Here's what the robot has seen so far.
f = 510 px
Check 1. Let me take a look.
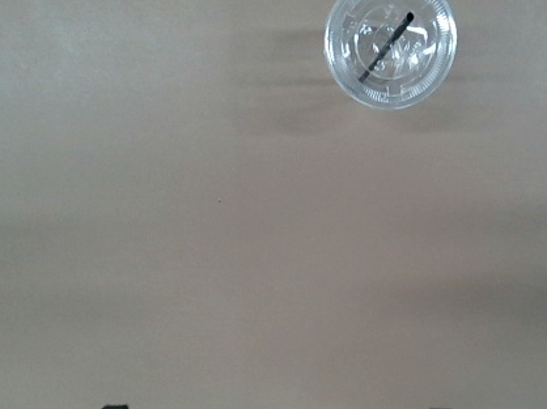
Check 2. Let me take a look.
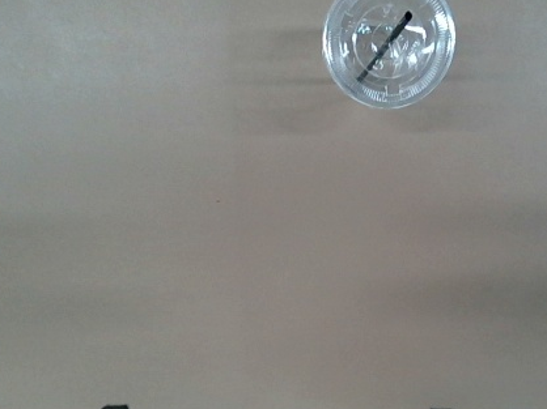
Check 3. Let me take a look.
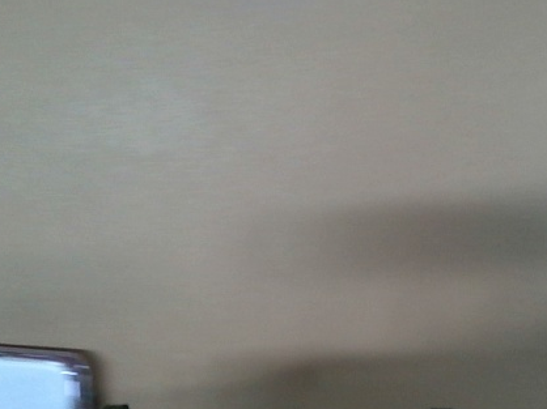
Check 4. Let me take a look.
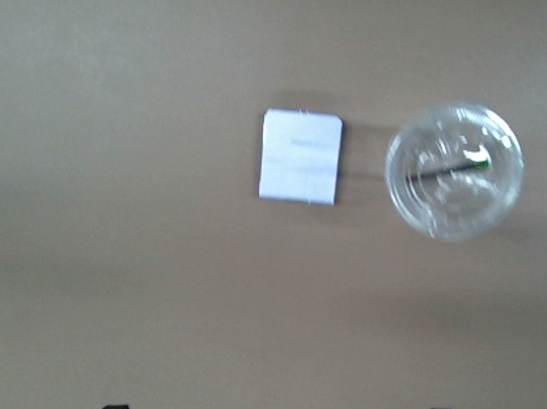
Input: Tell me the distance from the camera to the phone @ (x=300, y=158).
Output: 49.7 cm
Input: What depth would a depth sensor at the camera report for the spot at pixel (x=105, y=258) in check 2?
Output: 58.4 cm
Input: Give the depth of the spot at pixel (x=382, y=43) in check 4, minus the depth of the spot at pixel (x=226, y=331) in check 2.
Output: -10.2 cm
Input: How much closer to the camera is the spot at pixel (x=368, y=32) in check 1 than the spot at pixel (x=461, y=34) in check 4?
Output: 8.8 cm
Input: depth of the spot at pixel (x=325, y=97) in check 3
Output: 21.1 cm
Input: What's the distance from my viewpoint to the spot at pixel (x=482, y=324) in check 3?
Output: 20.5 cm
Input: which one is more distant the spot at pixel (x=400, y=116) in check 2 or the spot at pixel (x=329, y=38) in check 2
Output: the spot at pixel (x=400, y=116) in check 2
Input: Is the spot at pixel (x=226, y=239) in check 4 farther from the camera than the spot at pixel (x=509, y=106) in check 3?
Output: yes
